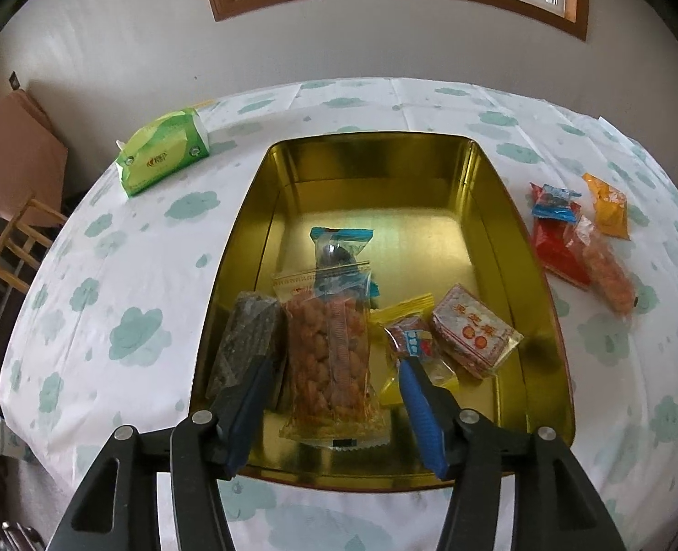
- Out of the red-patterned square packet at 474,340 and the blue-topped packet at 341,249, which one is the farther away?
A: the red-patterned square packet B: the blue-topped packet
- B
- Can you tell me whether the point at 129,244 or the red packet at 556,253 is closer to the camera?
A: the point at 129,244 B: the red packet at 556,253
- B
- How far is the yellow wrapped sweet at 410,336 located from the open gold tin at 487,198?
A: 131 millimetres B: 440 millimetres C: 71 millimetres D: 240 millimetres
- A
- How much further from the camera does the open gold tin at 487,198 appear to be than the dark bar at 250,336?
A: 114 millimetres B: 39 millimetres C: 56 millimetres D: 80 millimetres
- C
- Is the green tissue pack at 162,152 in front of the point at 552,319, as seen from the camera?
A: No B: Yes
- A
